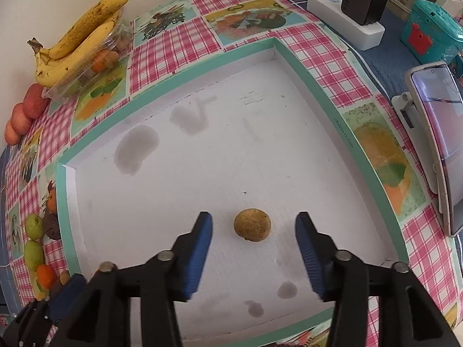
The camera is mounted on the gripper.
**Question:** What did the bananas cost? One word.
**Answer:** Unknown

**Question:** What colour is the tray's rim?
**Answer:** The tray's rim is pale green.

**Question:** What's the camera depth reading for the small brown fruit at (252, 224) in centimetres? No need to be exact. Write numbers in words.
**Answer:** Thirteen centimetres.

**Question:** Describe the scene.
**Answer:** A white tray with a coloured rim sits on a checked, fruit-patterned tablecloth, with a small round brown item on it between two black gripper fingers. Bananas and other fruit lie along the left side, and a phone-like device stands at the right. The tray has a few wet-looking patches on it.

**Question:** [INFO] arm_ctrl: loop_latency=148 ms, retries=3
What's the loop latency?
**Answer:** The loop latency is 148 ms.

